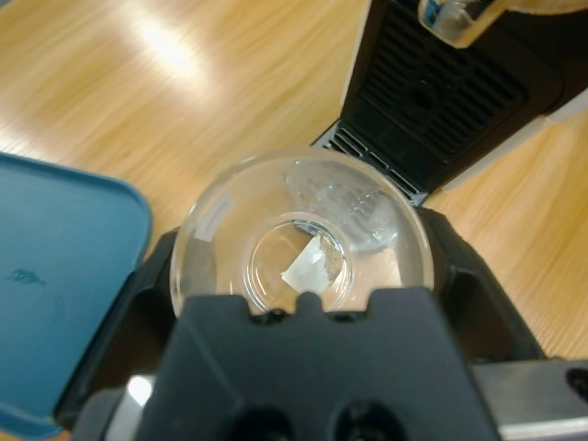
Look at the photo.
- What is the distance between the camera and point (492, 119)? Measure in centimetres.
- That's 12 centimetres.
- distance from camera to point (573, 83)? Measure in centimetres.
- 9 centimetres, roughly.
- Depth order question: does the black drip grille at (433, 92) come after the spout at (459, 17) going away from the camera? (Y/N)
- Y
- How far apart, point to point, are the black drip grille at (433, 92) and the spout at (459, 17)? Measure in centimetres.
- 6 centimetres or so.
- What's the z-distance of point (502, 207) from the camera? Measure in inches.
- Estimated at 8 inches.
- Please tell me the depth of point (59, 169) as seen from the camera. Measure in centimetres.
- The camera is 19 centimetres from point (59, 169).
